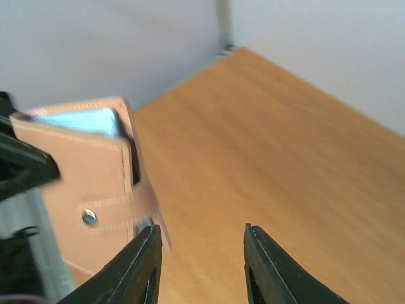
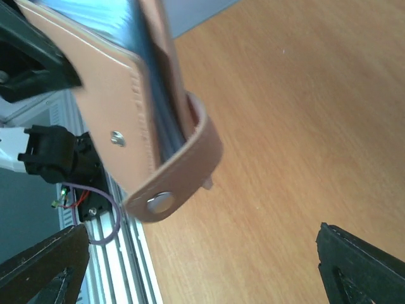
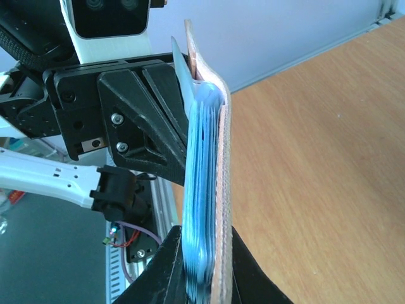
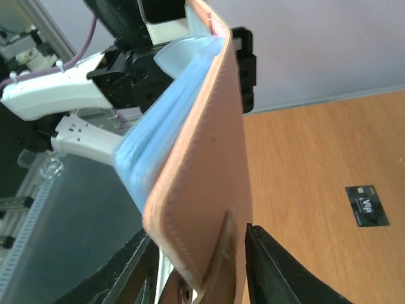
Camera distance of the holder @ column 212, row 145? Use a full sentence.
From where the picture was taken, the holder @ column 212, row 145 is about 7.7 centimetres away.
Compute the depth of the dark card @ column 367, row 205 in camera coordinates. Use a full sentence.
From where the picture was taken, the dark card @ column 367, row 205 is about 47.9 centimetres away.
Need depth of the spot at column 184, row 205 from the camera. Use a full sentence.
The camera sees the spot at column 184, row 205 at a depth of 6.3 centimetres.
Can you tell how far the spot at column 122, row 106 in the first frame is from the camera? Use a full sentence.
The spot at column 122, row 106 in the first frame sits 12.8 centimetres from the camera.
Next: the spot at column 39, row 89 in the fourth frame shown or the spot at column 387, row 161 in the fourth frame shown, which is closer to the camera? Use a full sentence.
Comparing how far the spot at column 39, row 89 in the fourth frame shown and the spot at column 387, row 161 in the fourth frame shown are from the camera, the nearer is the spot at column 39, row 89 in the fourth frame shown.
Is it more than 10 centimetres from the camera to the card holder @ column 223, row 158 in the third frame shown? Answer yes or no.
No.
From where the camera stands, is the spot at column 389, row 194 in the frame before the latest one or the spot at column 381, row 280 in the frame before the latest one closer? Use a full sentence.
Between the spot at column 389, row 194 in the frame before the latest one and the spot at column 381, row 280 in the frame before the latest one, the one more in the foreground is the spot at column 381, row 280 in the frame before the latest one.
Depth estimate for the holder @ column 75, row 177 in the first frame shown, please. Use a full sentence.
The holder @ column 75, row 177 in the first frame shown appears at a camera distance of 14.5 centimetres.
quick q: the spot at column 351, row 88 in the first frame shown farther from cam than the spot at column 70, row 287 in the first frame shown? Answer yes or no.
Yes.
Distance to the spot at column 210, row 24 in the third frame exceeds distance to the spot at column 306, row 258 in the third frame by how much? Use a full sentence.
The difference in camera distance, the spot at column 210, row 24 in the third frame minus the spot at column 306, row 258 in the third frame, is 19.1 centimetres.
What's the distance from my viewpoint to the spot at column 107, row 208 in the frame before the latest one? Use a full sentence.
The range from the camera to the spot at column 107, row 208 in the frame before the latest one is 42.6 centimetres.
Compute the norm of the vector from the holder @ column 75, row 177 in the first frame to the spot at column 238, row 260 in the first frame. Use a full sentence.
The actual distance between the holder @ column 75, row 177 in the first frame and the spot at column 238, row 260 in the first frame is close to 36.9 centimetres.
